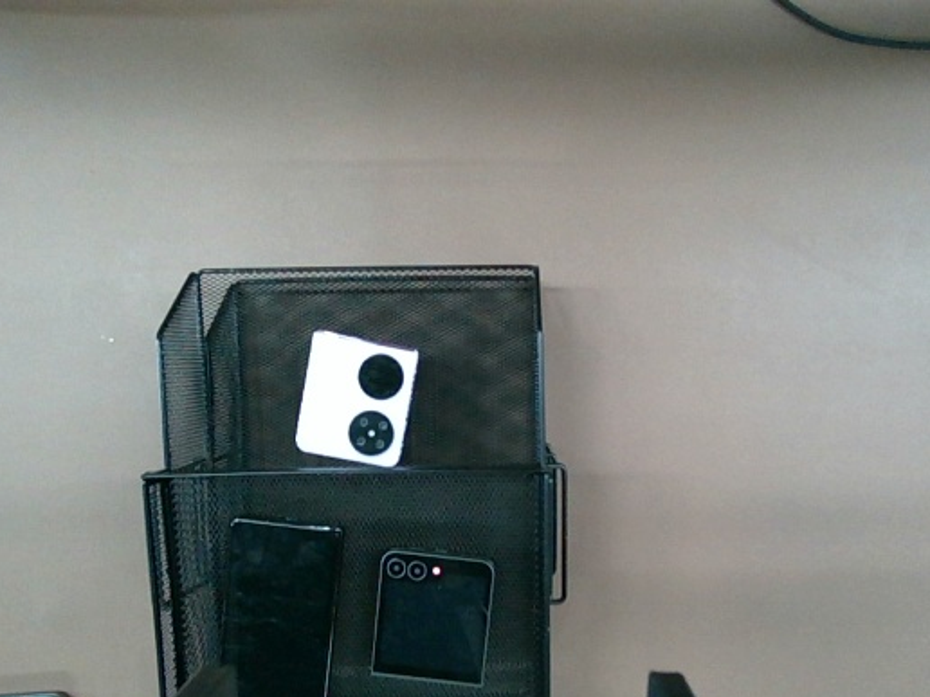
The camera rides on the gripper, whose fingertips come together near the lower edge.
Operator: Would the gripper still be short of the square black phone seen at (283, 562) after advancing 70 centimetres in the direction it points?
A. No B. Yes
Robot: A. No
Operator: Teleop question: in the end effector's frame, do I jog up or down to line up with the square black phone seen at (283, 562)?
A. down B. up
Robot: A. down
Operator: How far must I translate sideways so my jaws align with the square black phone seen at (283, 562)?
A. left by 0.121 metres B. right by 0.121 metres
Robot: A. left by 0.121 metres
